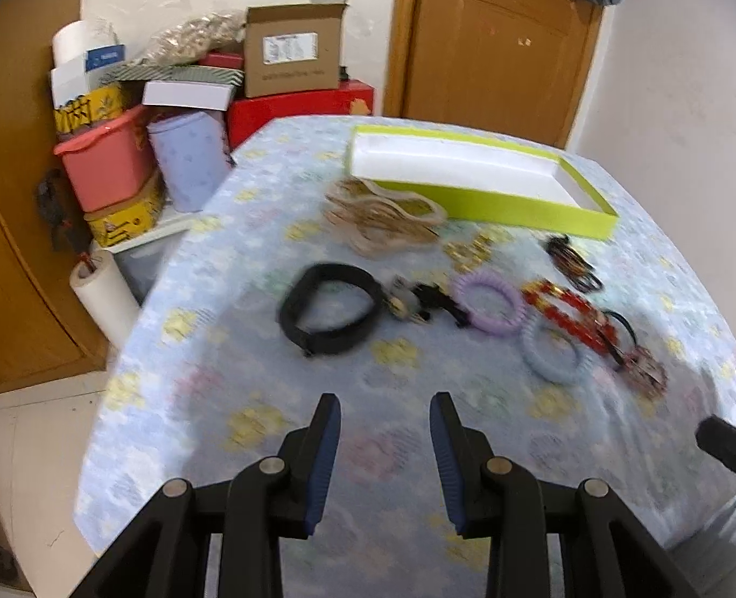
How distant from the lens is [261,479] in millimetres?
69

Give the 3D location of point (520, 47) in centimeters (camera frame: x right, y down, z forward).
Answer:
(53.8, -93.3, 85.3)

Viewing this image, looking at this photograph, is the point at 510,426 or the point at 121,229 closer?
the point at 510,426

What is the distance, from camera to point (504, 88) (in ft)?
3.220

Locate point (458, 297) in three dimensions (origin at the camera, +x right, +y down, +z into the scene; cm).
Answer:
(5.9, -0.1, 21.1)

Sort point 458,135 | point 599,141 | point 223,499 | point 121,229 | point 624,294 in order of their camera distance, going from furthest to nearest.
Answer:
point 599,141 → point 121,229 → point 458,135 → point 624,294 → point 223,499

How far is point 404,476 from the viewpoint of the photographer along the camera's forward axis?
13.4 centimetres

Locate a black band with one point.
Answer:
(329, 316)

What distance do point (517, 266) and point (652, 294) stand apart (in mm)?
163

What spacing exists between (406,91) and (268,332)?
1043 mm

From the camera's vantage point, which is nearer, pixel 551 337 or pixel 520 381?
pixel 520 381

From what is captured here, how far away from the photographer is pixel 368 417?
0.154m

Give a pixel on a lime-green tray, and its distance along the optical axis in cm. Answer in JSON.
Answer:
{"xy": [523, 209], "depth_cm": 27.1}

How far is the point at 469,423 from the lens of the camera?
0.154 m

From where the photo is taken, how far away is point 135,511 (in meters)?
0.105

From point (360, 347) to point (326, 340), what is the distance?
24 mm

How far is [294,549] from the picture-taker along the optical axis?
108mm

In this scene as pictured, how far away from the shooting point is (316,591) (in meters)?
0.094

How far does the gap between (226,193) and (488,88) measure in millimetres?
1105
